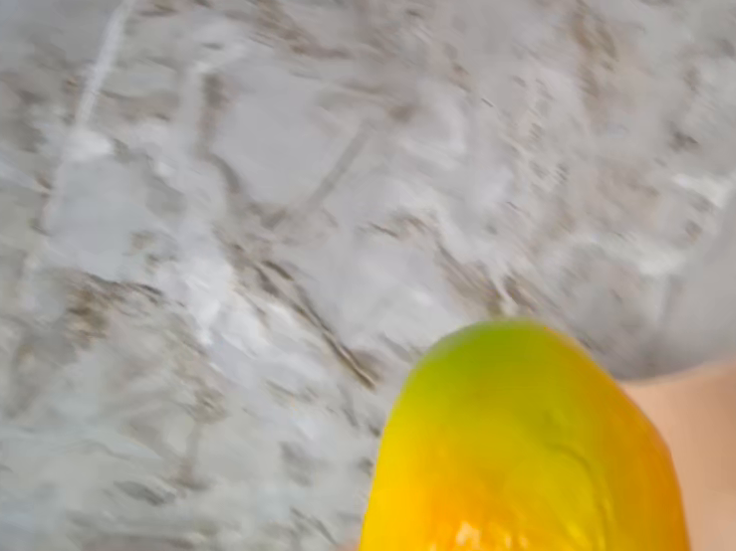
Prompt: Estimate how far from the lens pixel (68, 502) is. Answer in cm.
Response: roughly 31.5 cm

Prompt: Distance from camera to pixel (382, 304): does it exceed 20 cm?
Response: yep

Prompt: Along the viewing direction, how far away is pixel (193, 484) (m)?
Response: roughly 0.305 m

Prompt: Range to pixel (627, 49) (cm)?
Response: roughly 32.1 cm

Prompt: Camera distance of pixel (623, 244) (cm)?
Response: roughly 29.0 cm

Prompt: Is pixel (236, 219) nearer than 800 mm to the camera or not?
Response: yep

